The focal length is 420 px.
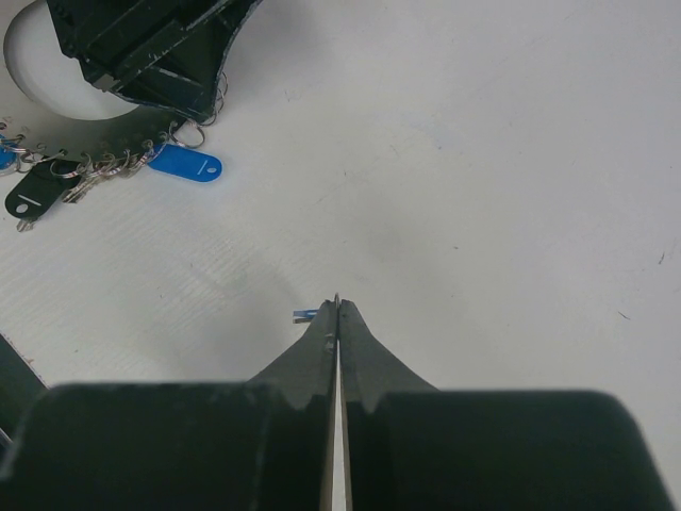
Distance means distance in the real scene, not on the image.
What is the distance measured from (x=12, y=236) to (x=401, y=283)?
24.0cm

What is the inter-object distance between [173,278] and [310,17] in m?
0.210

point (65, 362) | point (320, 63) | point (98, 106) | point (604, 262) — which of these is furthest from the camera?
point (604, 262)

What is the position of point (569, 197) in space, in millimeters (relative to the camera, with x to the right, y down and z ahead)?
(188, -53, 340)

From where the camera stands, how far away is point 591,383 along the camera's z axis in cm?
32.2

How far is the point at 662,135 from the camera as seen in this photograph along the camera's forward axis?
377 mm

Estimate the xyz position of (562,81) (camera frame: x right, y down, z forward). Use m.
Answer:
(0.190, -0.155, 0.354)

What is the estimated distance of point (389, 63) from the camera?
31.3 centimetres

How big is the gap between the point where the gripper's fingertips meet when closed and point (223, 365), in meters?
0.136

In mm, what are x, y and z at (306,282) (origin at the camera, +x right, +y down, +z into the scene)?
(-23, 14, 275)

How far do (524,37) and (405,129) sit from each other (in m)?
0.146

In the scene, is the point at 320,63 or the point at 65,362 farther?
the point at 320,63

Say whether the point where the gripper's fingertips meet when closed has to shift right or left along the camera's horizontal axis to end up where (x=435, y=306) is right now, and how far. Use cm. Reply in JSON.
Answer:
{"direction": "right", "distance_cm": 6.8}

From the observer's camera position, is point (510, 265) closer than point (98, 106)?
No

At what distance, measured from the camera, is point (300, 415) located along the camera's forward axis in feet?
0.138

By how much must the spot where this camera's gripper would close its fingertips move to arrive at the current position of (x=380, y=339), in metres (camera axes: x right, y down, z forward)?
(0.028, 0.035, 0.134)

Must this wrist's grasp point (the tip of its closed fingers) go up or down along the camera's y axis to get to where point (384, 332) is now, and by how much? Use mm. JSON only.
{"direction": "down", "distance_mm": 31}

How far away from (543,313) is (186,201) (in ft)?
0.890

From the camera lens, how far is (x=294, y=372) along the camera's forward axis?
3.33 inches

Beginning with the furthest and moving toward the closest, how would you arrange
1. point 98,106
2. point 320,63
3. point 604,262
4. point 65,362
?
point 604,262 → point 320,63 → point 98,106 → point 65,362

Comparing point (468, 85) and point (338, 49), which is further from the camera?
point (468, 85)

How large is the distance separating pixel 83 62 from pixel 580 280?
354 mm

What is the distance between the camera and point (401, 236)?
297 millimetres

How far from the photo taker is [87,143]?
249 mm

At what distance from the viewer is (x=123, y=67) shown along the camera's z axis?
176 mm

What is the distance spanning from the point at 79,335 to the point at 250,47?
0.217 metres

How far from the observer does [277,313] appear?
26.8 cm
